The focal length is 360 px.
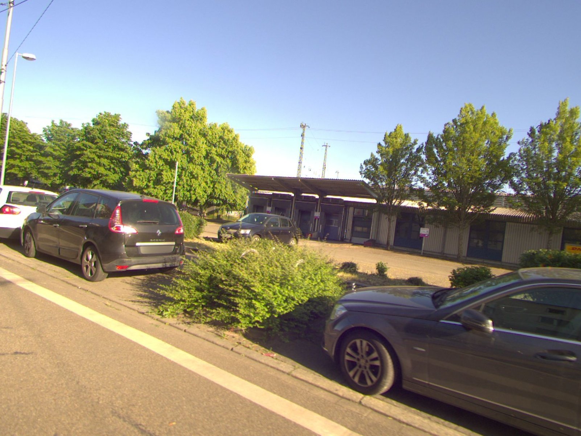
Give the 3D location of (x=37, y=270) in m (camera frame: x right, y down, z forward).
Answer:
(-4.95, 1.00, 7.38)

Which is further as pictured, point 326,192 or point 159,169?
point 159,169

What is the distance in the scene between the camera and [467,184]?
22.4 meters

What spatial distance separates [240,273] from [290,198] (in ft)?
105

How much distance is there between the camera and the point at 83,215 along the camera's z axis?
714 cm

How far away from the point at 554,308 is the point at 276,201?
34.3m

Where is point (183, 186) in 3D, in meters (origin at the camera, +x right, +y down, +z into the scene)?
(-12.80, -3.64, 44.40)

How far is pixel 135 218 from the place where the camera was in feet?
22.4

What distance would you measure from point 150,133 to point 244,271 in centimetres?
4613

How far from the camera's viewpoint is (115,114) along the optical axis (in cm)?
4893

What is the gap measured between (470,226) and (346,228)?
10.7 meters

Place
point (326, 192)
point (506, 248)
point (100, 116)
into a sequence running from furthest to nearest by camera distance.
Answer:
point (100, 116) > point (326, 192) > point (506, 248)

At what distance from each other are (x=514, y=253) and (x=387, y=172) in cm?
1135

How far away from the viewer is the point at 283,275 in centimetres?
482

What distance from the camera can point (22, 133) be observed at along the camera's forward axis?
54.2 metres

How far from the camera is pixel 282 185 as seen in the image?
114 feet

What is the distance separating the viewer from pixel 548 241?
947 inches

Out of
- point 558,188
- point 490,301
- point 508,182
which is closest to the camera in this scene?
point 490,301

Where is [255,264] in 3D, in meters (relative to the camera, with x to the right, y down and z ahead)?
(-0.48, 0.62, 5.03)

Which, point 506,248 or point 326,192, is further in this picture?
point 326,192

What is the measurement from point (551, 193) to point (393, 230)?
13298 millimetres

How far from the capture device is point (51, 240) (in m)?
7.65

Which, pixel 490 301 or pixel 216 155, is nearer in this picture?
pixel 490 301
